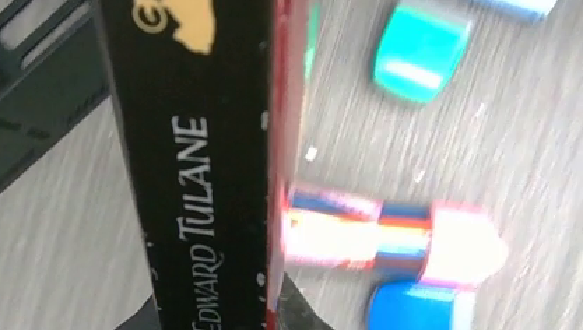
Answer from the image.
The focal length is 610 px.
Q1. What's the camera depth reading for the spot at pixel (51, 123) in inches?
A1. 13.2

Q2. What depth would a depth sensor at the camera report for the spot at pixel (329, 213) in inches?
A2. 12.3

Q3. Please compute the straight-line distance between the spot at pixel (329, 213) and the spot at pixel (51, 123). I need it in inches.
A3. 6.5

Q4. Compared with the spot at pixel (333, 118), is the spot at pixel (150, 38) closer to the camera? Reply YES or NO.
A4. YES

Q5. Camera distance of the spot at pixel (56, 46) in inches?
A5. 10.9

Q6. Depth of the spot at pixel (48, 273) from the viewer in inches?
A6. 14.0

